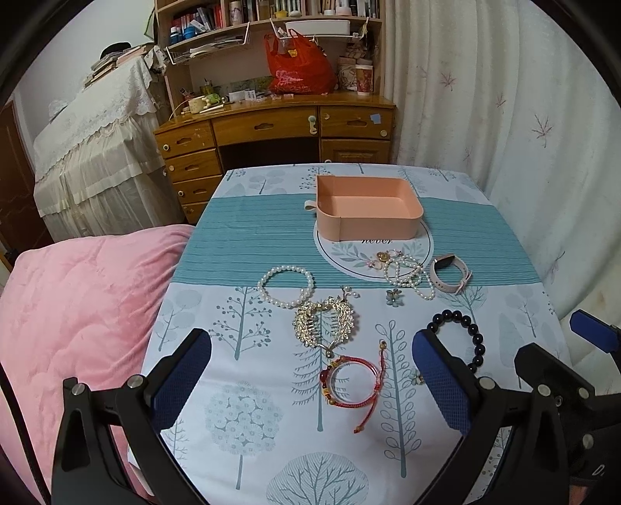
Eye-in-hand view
Q1. Of the two, the point at 467,94 and the point at 423,354, which one is farther back?
A1. point at 467,94

Q2. dist the gold comb at 324,323 to the point at 467,106, in cm? Leave out the unit.
A2. 71.3

Q3. Range to the gold comb at 324,323, in cm? Leave out the unit.
A3. 28.7

Q4. Which one is closer to the lens, the point at 186,300 or the point at 467,106, in this image?
A4. point at 186,300

Q5. What's the camera's distance to the point at 303,150, in cm? Leave out the unit.
A5. 111.5

